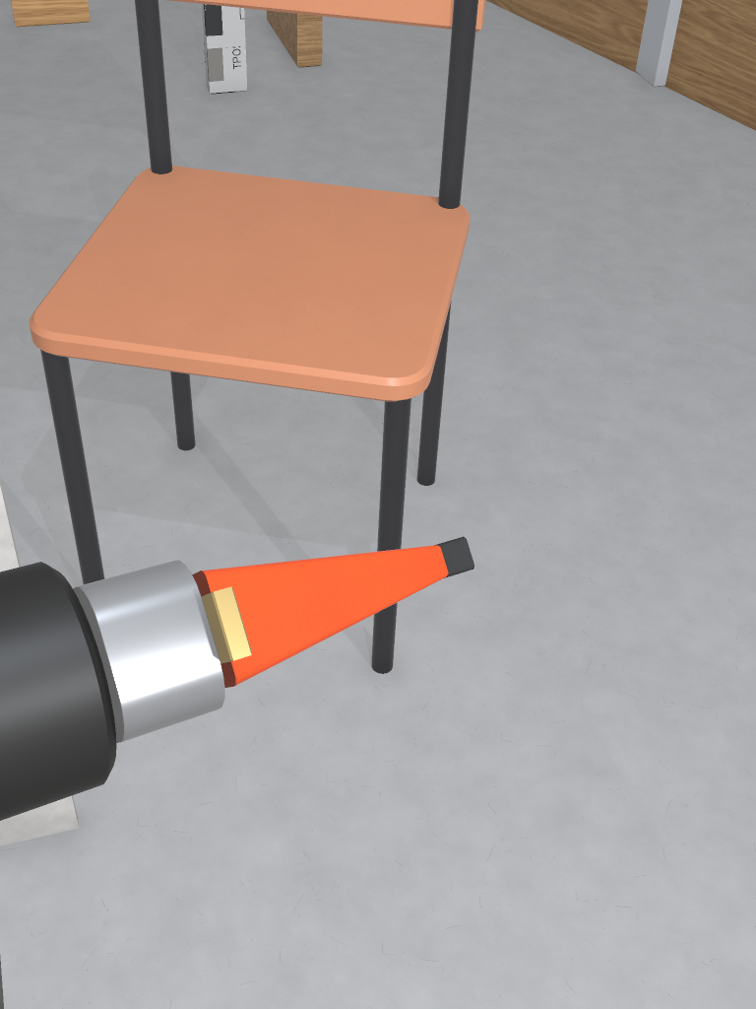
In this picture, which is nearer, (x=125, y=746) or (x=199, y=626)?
(x=199, y=626)

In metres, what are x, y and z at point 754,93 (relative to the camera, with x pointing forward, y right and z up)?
(2.787, 0.893, 0.974)

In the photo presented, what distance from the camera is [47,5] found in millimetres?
3134

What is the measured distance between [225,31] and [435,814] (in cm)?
208.9

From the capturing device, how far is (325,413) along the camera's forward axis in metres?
1.92

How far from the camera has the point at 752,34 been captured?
2.73m

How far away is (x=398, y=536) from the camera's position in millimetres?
1353

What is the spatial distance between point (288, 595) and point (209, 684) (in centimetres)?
3.9

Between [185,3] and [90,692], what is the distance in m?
3.41

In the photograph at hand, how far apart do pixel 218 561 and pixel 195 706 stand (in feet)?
4.46

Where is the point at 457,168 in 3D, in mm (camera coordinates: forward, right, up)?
(1451, 98, 415)

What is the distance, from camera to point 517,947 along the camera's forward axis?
1.23 meters

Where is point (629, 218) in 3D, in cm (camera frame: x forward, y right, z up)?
(246.3, 52.7, 59.9)

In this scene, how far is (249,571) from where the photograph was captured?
0.32 m

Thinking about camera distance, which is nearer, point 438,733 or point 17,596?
point 17,596

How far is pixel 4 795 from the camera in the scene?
28.8 centimetres

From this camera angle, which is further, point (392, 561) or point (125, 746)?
point (125, 746)

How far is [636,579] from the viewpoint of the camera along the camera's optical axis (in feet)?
5.43

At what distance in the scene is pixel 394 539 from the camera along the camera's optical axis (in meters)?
1.35

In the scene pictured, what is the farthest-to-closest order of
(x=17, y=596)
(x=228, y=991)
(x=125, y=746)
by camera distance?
(x=125, y=746), (x=228, y=991), (x=17, y=596)

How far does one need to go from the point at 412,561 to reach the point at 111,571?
52.30 inches

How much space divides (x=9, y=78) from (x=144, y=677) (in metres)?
2.94

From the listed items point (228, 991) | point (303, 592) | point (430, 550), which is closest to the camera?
point (303, 592)
